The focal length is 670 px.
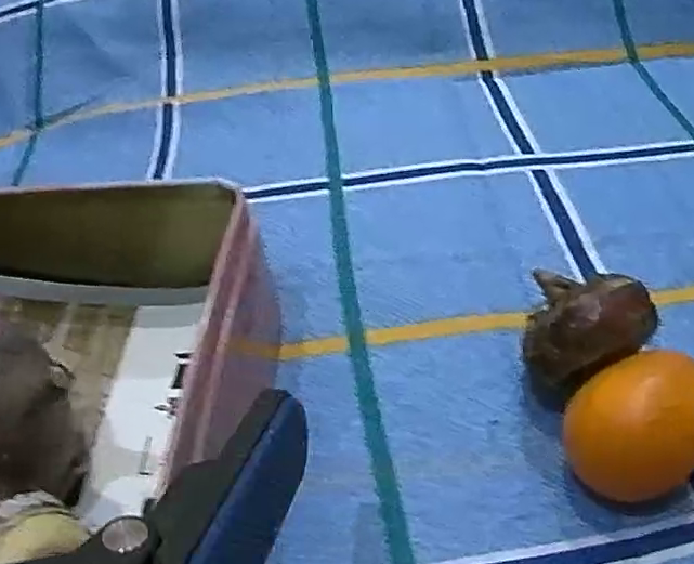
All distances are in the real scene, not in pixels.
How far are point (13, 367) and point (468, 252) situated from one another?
0.489 feet

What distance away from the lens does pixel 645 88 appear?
286 mm

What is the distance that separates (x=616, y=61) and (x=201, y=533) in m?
0.304

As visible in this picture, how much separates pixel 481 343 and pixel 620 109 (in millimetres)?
152

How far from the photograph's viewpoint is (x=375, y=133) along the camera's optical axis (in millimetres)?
282

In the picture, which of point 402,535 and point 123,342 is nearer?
point 402,535

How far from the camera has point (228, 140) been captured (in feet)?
0.959

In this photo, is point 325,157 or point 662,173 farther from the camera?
point 325,157

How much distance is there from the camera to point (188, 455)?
0.436ft

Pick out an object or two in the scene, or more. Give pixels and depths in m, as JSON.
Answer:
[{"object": "orange", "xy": [638, 425], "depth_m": 0.136}]

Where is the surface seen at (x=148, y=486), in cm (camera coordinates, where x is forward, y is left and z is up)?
(17.3, 5.6, -5.6)

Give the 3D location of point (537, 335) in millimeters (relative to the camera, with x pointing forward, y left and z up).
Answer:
(164, -48, -14)

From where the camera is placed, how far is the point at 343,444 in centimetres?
17.7

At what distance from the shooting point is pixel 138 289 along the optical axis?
0.226 meters

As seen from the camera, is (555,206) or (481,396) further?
(555,206)

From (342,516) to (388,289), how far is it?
8.0 cm

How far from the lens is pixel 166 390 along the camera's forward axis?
0.195m

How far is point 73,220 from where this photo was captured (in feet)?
0.676
